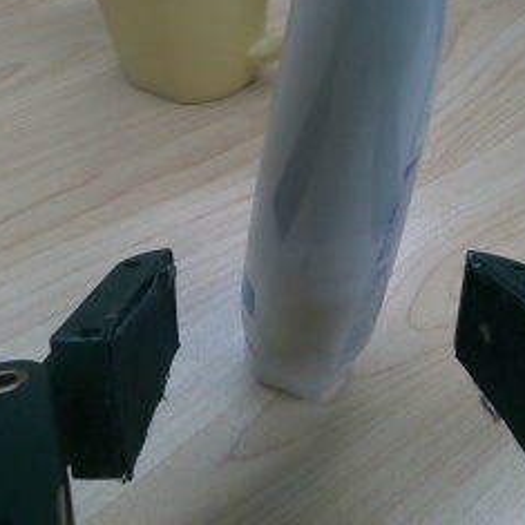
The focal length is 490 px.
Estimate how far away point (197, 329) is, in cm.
16.7
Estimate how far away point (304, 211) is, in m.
0.098
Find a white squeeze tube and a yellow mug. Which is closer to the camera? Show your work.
White squeeze tube: pixel (354, 103), depth ≈ 8.2 cm
Yellow mug: pixel (191, 41), depth ≈ 20.3 cm
Compare the depths: 8.2 < 20.3
Answer: white squeeze tube
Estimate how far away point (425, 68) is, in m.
0.080
